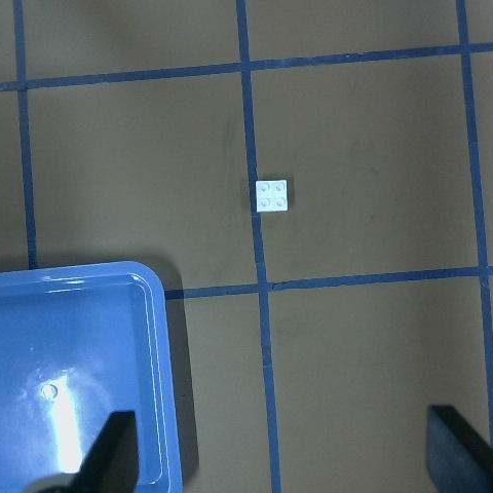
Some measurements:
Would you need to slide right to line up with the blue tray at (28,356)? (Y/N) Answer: N
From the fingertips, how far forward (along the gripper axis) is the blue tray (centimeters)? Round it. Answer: In the gripper's forward direction, the gap from the tips to the blue tray measures 34 cm.
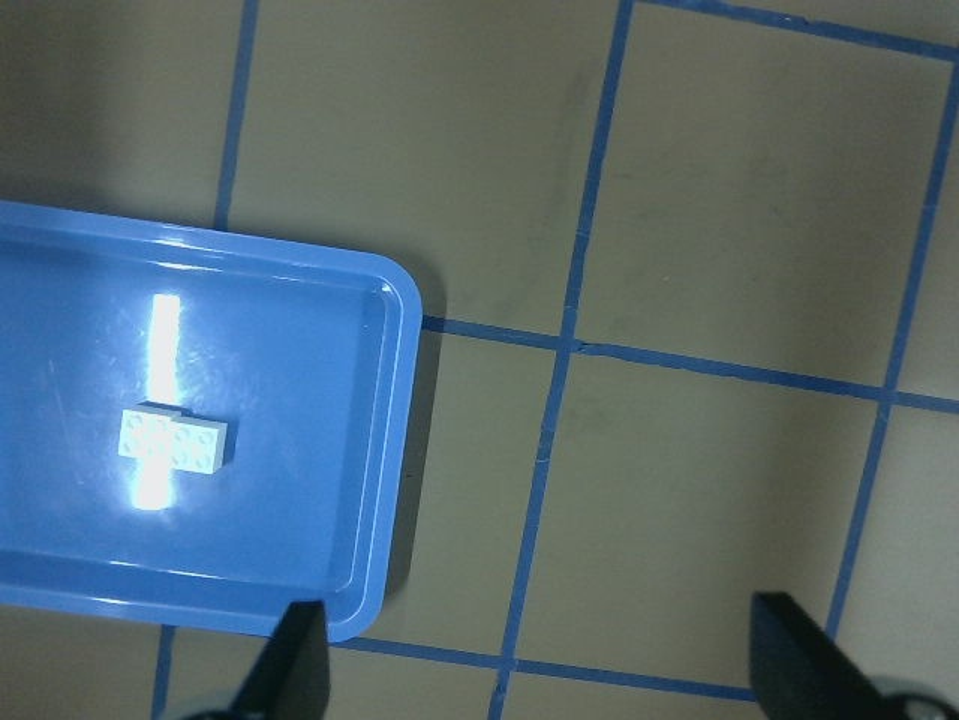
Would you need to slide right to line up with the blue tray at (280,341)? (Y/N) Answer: N
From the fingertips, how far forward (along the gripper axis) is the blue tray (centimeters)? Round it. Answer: In the gripper's forward direction, the gap from the tips to the blue tray measures 32 cm.
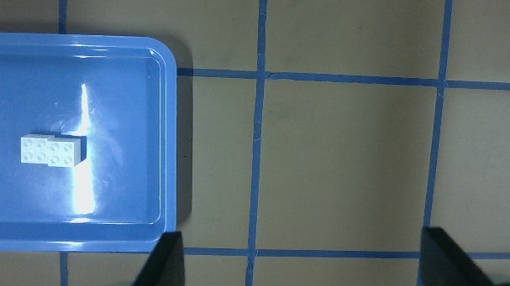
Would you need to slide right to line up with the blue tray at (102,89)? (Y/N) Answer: N
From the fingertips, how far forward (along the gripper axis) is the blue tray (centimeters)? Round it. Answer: In the gripper's forward direction, the gap from the tips to the blue tray measures 33 cm.
